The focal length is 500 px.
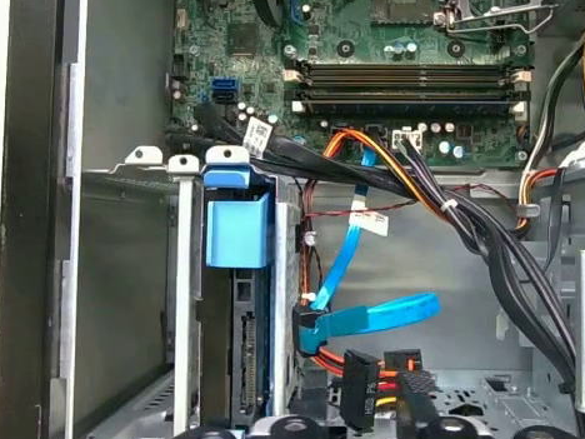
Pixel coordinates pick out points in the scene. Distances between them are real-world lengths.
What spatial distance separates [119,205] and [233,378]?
0.130 metres

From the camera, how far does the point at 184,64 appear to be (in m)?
0.337

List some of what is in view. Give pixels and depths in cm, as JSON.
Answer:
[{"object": "disk", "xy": [248, 334], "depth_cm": 20.1}]

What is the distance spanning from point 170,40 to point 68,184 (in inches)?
7.19

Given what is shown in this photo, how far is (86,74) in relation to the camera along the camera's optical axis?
0.712 ft

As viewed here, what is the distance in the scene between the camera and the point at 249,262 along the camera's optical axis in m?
0.197

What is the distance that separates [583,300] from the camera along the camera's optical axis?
0.176 m

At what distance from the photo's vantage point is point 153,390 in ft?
0.907

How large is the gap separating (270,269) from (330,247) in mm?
139

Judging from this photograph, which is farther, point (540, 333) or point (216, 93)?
point (216, 93)

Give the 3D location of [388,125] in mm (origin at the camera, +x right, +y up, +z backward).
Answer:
(63, 62, -321)

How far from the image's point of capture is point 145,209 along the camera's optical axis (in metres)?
0.319

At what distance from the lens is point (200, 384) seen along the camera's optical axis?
20.3 cm

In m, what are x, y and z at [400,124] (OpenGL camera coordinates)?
(0.071, 0.063, -0.320)

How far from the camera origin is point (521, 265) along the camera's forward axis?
0.794 feet

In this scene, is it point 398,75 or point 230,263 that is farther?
point 398,75

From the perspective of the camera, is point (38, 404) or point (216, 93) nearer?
point (38, 404)
